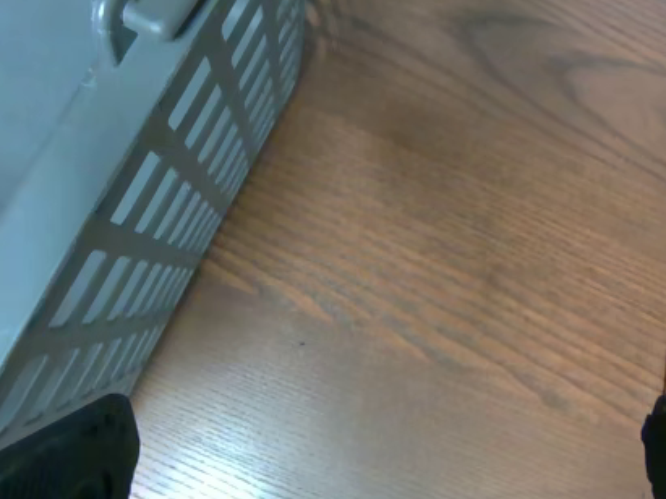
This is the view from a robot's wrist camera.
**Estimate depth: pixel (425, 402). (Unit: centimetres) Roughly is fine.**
37 centimetres

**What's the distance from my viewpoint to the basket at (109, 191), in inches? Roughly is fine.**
6 inches

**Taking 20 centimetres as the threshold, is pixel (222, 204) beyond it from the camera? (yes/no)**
yes

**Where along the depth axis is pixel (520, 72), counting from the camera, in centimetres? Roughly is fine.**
40 centimetres

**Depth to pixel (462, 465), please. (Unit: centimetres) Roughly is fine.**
37 centimetres

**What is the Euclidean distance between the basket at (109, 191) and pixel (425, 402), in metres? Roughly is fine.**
0.28 metres

